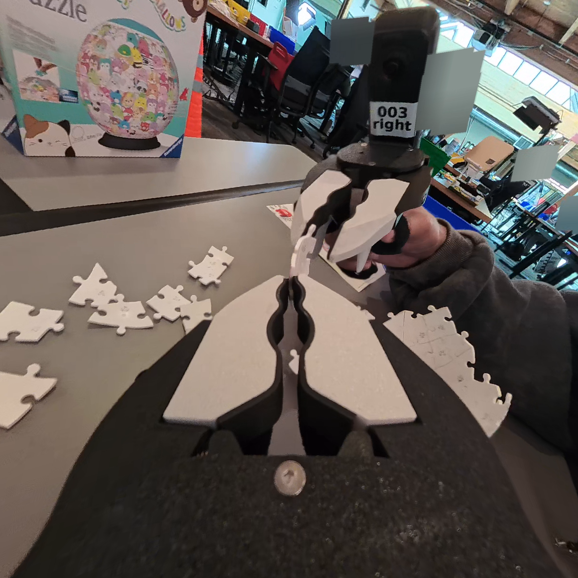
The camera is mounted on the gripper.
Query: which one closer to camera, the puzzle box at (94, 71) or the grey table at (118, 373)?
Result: The grey table
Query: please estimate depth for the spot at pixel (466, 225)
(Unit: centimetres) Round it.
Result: 59 centimetres
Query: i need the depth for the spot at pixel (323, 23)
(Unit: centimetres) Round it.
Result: 475 centimetres
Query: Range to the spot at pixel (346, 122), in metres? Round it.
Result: 2.05 metres
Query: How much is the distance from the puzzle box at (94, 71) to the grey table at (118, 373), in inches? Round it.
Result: 12 inches
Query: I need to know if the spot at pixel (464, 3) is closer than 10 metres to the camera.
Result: Yes
